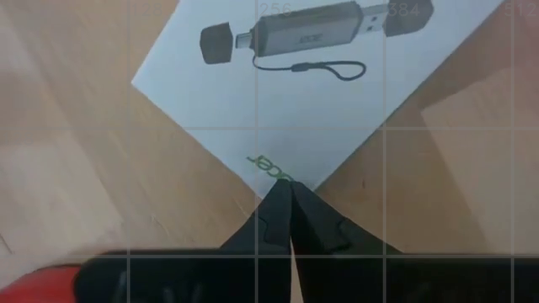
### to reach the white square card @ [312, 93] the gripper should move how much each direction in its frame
Right: 0.4 centimetres, up: 4.2 centimetres, back: 0.5 centimetres.

